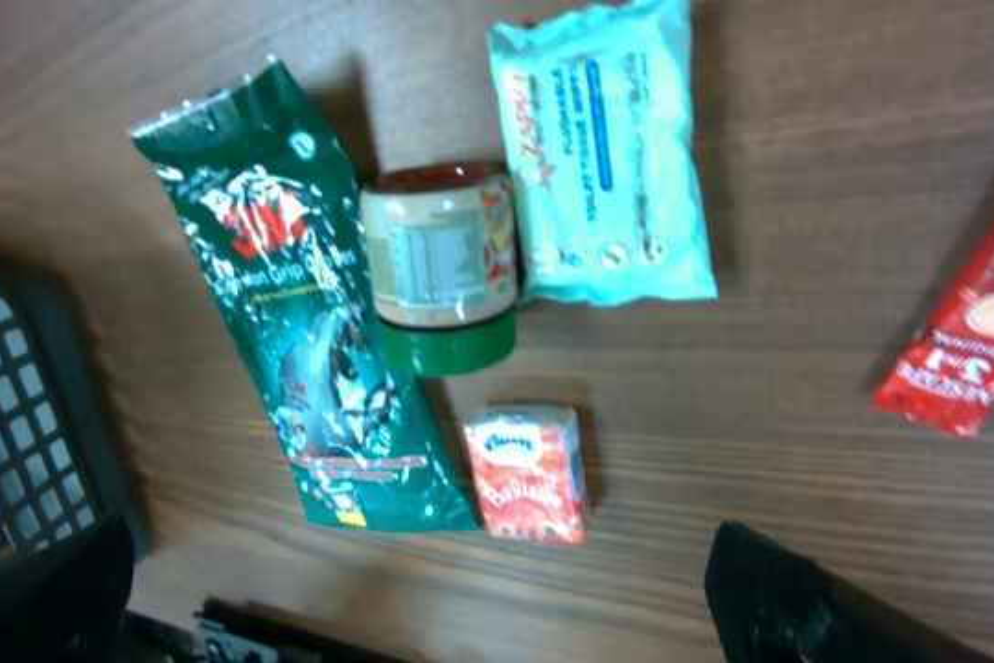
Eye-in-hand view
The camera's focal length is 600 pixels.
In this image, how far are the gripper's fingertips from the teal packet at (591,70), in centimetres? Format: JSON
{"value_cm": 19.3}
